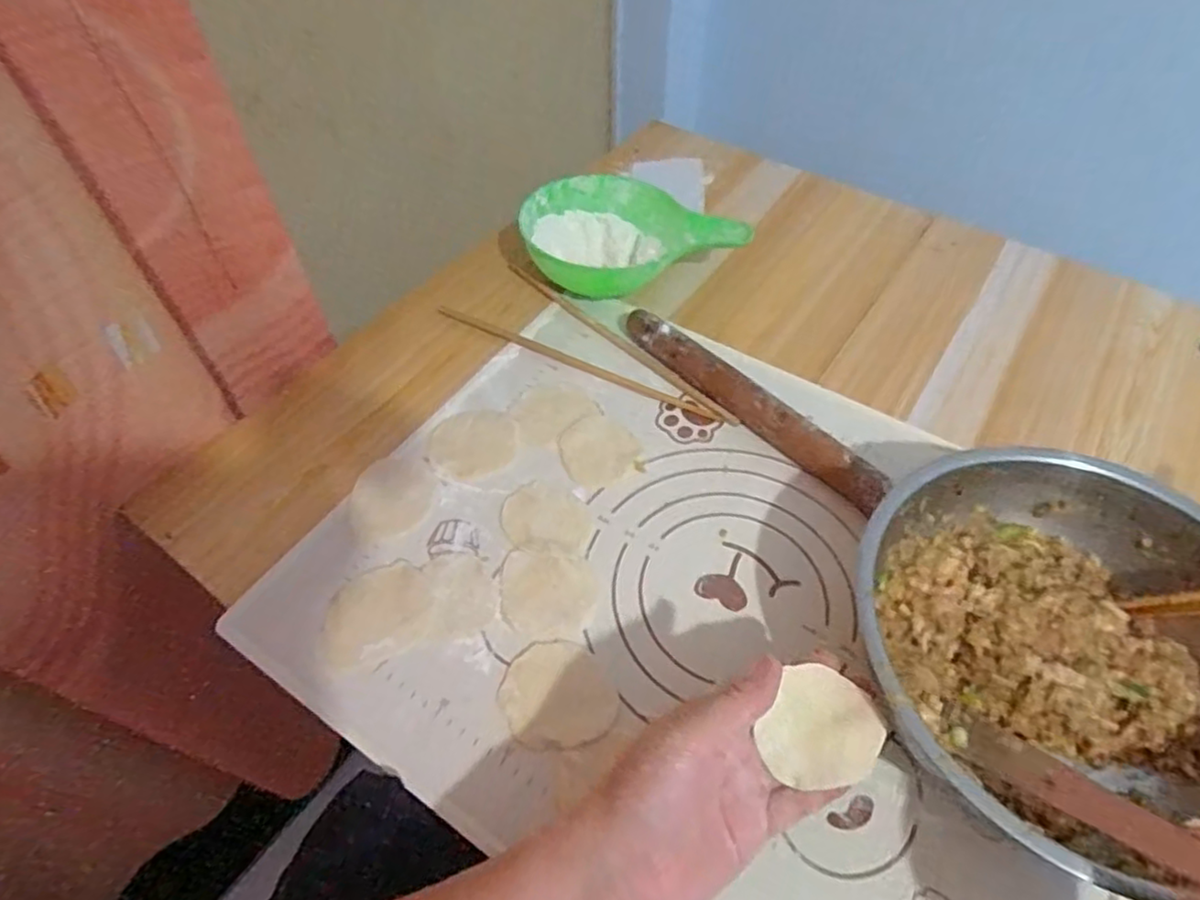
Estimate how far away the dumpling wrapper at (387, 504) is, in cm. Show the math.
Edges: (348, 498), (435, 498)
Physical size ≈ 6.2 cm
Size in the image = 435 - 348 = 87 px
Focal length ≈ 660 px
Depth = focal length * physical size / size in the image = 660 * 6.2 / 87 = 47.0 cm
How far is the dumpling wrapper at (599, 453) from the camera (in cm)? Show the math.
Edges: (565, 470), (631, 433)
Physical size ≈ 5.7 cm
Size in the image = sqrt((631 - 565)^2 + (470 - 433)^2) = 76 px
Depth = focal length * physical size / size in the image = 660 * 5.7 / 76 = 49.5 cm
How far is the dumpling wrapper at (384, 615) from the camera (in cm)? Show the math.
Edges: (325, 615), (431, 615)
Physical size ≈ 6.6 cm
Size in the image = 431 - 325 = 106 px
Depth = focal length * physical size / size in the image = 660 * 6.6 / 106 = 41.1 cm
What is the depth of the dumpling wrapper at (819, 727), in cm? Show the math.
Edges: (752, 732), (887, 732)
Physical size ≈ 6.6 cm
Size in the image = 887 - 752 = 135 px
Depth = focal length * physical size / size in the image = 660 * 6.6 / 135 = 32.3 cm
